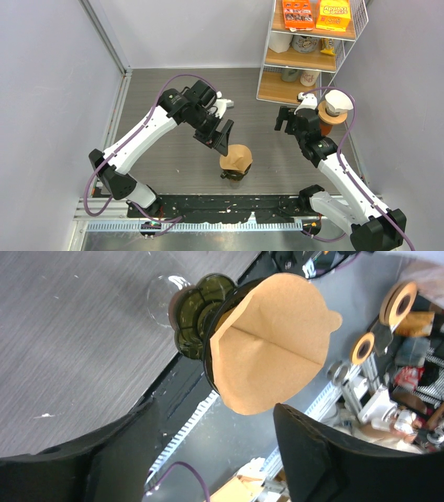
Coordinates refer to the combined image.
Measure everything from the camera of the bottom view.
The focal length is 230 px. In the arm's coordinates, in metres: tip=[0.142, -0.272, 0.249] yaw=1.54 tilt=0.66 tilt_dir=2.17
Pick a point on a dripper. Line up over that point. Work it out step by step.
Dripper: at (193, 314)
Where the gripper would land: (131, 322)
Error right in the image: about 0.032 m
Error up in the image: about 0.037 m
Image right, in the arm's axes = (cos(yaw), sin(yaw)) = (cos(1.54), sin(1.54)) = (0.031, 1.000)
Image up, in the arm's axes = (-sin(yaw), cos(yaw)) = (-1.000, 0.031)
Move = error right * image right + error up * image up = 0.032 * (0.031, 1.000) + 0.037 * (-1.000, 0.031) = (-0.036, 0.033) m
Goal = tip + move = (0.142, -0.272) + (-0.036, 0.033) = (0.106, -0.239) m
Distance to move = sqrt((-0.036)^2 + 0.033^2) = 0.049 m
Already lined up (within 0.02 m)? 0.049 >= 0.02, so no
